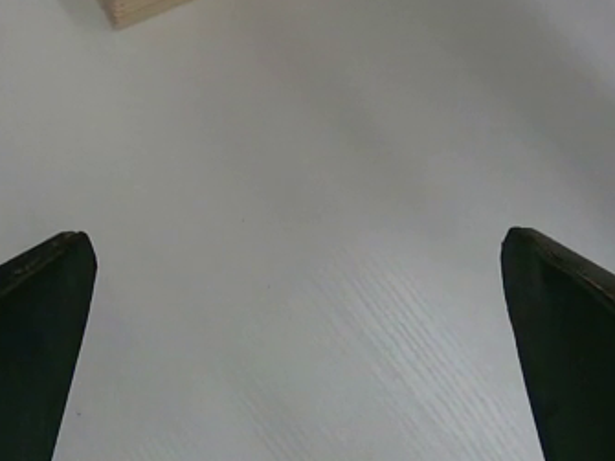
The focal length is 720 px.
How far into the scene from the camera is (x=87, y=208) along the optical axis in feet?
1.327

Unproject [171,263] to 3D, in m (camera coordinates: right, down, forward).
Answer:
(-0.077, 0.018, 0.406)

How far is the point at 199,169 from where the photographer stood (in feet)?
1.390

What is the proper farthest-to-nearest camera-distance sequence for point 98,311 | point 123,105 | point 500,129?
point 500,129
point 123,105
point 98,311

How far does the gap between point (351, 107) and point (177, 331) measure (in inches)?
6.93

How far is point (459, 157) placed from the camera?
46.1 centimetres

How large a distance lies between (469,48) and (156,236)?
247 mm

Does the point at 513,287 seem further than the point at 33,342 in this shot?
Yes

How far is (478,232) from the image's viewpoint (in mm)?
449

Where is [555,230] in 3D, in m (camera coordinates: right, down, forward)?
(0.157, -0.001, 0.460)

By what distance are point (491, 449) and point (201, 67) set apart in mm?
281

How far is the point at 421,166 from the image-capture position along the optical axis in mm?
453

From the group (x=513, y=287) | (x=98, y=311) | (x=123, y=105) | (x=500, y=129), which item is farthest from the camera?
(x=500, y=129)

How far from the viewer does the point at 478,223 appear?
45.1 cm

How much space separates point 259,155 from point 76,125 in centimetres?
11.0

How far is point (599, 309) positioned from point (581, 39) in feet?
1.498

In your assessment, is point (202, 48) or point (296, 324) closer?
point (296, 324)

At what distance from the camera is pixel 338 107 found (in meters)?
0.453

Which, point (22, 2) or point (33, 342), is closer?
point (33, 342)

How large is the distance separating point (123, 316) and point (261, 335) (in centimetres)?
7.6

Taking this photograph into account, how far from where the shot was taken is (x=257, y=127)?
43.8 centimetres

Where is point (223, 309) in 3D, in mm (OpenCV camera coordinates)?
(-47, 43, 405)

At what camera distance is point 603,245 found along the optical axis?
464 millimetres
